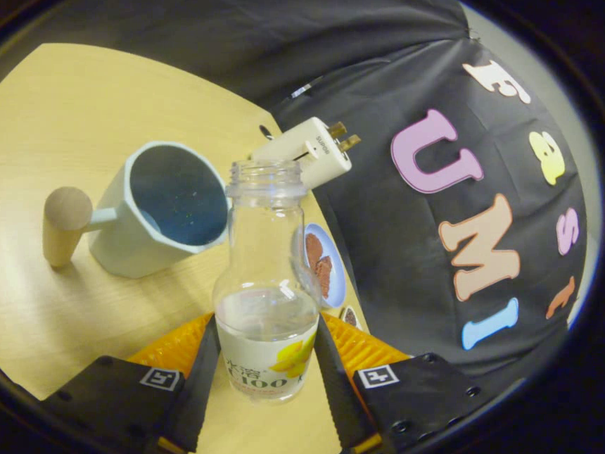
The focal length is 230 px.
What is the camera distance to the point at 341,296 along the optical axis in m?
0.482

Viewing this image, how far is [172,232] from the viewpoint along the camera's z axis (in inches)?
7.53

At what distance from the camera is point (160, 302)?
0.170 m

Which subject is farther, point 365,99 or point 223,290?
point 365,99

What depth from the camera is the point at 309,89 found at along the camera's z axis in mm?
897

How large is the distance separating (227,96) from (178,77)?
0.191 metres

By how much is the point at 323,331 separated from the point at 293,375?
0.131 feet

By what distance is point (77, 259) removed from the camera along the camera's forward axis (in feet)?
0.379

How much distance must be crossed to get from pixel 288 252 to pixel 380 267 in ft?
2.544

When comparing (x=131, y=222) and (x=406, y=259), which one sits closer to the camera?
(x=131, y=222)

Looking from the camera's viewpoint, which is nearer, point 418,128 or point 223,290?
point 223,290

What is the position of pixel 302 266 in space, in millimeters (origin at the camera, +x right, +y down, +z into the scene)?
(0, 23, 118)

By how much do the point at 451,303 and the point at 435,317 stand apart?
8.3 centimetres

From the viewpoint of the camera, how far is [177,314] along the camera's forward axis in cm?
18.0

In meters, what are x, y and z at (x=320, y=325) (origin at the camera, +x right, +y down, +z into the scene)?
(0.013, 0.068, 0.127)

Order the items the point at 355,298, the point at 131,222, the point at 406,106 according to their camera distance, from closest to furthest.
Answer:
the point at 131,222 < the point at 355,298 < the point at 406,106

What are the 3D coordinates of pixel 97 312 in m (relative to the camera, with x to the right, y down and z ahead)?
(-0.155, 0.079, 0.112)

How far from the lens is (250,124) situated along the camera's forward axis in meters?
0.568

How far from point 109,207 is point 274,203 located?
0.323 ft

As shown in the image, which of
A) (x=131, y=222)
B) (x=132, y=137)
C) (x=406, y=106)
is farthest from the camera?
(x=406, y=106)

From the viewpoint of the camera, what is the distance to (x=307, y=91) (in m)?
0.905

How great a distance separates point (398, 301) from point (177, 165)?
85.0 cm

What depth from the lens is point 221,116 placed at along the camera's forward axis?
1.501ft
